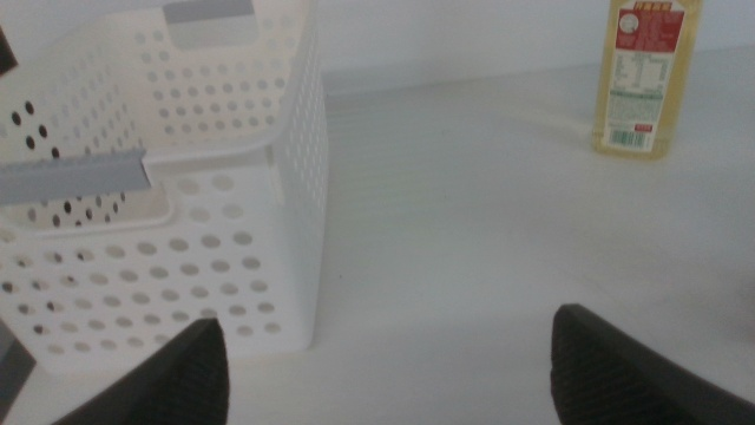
How far forward of the tool tip is the dustbin, along the tool axis?
A: 0.12 m
B: 0.07 m
C: 0.04 m
Answer: A
So if I just push forward from here, do I pass within 0.036 m of the dustbin?
A: Yes
B: No
Answer: B
tcp to the yellow bottle along the approach axis, how far
A: 0.50 m
B: 0.82 m
C: 0.31 m
D: 1.33 m
Answer: C
From the jaws, how far left or right is the yellow bottle?
A: 0.19 m to the right
B: 0.19 m to the left
Answer: A
